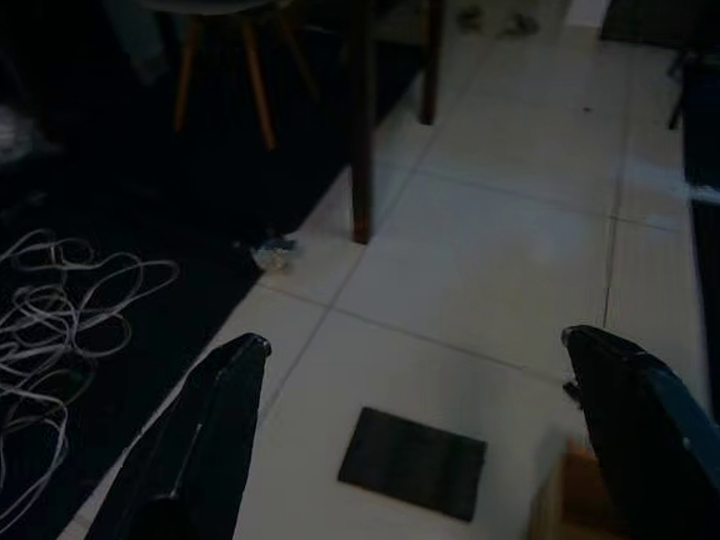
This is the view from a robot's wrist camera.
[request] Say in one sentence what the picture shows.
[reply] The picture shows a dark view of a tiled indoor floor with a few items scattered on it, framed by a gripper's two fingers.
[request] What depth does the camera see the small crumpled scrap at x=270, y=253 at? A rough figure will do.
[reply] 1.13 m
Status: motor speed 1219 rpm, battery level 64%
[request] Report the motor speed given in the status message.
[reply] The motor speed is 1219 rpm.
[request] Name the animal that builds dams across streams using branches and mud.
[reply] The beaver
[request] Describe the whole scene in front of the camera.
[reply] A dimly lit room with a pale tiled floor is seen between two dark gripper fingers. A tangle of light-coloured cord lies on a dark mat to the left, and a dark flat object rests on the tiles. Wooden furniture legs stand toward the back.
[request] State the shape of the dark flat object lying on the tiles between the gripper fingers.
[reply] Rectangular
